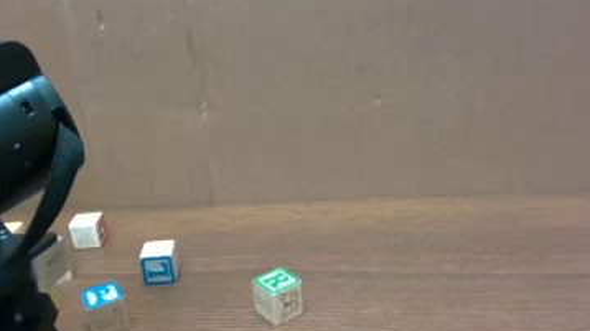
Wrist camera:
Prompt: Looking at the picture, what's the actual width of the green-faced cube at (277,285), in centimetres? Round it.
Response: 4 centimetres wide.

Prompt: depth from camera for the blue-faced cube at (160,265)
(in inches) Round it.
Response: I'd say 19 inches.

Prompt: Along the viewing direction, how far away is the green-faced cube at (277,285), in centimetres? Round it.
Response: Maybe 42 centimetres.

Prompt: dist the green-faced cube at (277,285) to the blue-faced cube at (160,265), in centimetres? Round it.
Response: Roughly 12 centimetres in a straight line.

